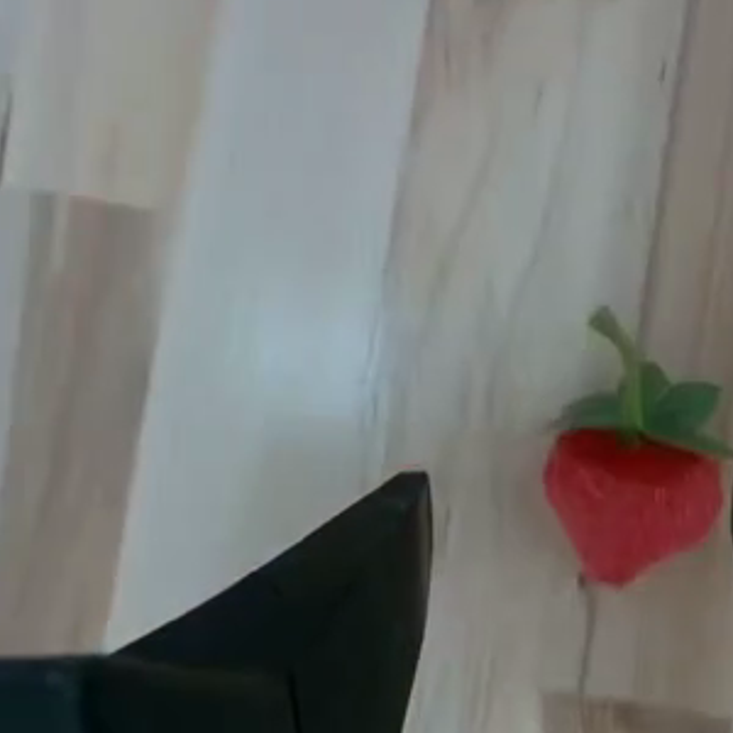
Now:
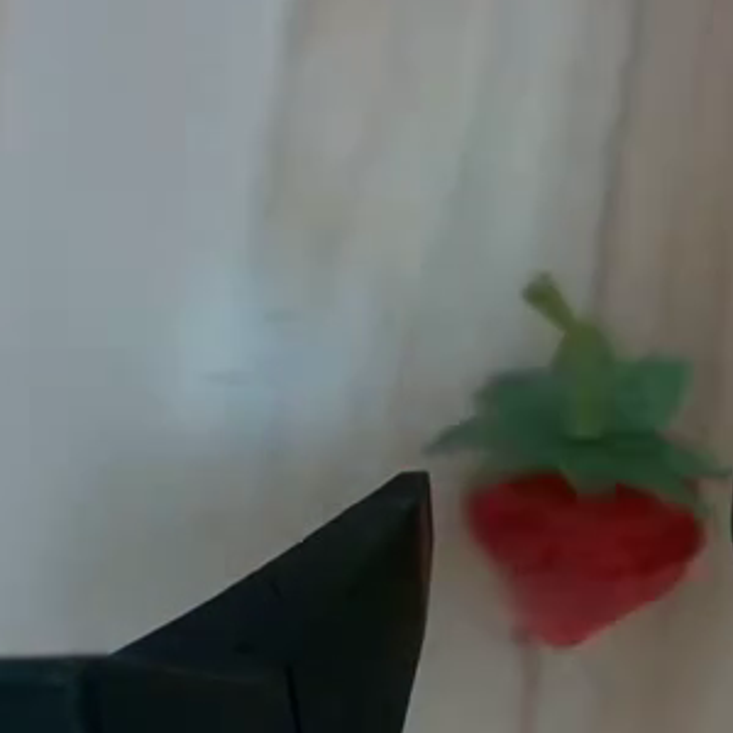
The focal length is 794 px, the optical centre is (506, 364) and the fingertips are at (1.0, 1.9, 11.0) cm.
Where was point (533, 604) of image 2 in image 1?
[591, 551]
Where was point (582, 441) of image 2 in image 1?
[632, 430]
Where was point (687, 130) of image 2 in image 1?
[715, 193]
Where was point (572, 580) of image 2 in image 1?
[622, 531]
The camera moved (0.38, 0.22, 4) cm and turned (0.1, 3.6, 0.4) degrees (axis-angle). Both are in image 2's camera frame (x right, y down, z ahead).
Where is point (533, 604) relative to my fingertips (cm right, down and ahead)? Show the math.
In image 1: (591, 551)
Lens distortion: small
Corrected for the turn = (591, 551) rotated by (-0.1, -3.6, -0.4) degrees = (542, 551)
Shift in y = 551 - 604 = -53 px
Pixels from centre = 551 - 364 = 187 px
Depth = (focal length * move down - pixels from centre * move ahead) / shift = (794 * 0.22 - 187 * 4) / (-53) = (174.68 - 748) / (-53) = -573.32 / (-53) = 10.8 cm
Right of the camera = (x - centre x) * depth / focal length = (533 - 506) * 10.8 / 794 = 0.4 cm
Down from the camera = (y - centre y) * depth / focal length = (604 - 364) * 10.8 / 794 = 3.3 cm
Offset = (right, down, depth) - fingertips = (0.4, 3.3, 10.8) - (1.0, 1.9, 11.0) = (-0.6, 1.4, -0.2) cm
If I closed now, would that point be between the fingertips? maybe
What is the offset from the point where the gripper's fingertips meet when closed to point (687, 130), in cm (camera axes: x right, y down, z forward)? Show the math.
In image 1: (715, 193)
Lens distortion: small
Corrected for the turn = (715, 193) rotated by (-0.1, -3.6, -0.4) degrees = (661, 196)
Shift in y = 196 - 130 = 66 px
Pixels from centre = 196 - 364 = -168 px
Depth = (focal length * move down - pixels from centre * move ahead) / shift = (794 * 0.22 - (-168) * 4) / 66 = (174.68 - (-672)) / 66 = 846.68 / 66 = 12.8 cm
Right of the camera = (x - centre x) * depth / focal length = (687 - 506) * 12.8 / 794 = 2.9 cm
Down from the camera = (y - centre y) * depth / focal length = (130 - 364) * 12.8 / 794 = -3.8 cm
Offset = (right, down, depth) - fingertips = (2.9, -3.8, 12.8) - (1.0, 1.9, 11.0) = (1.9, -5.7, 1.8) cm
If I closed now, would that point be between the fingertips? no
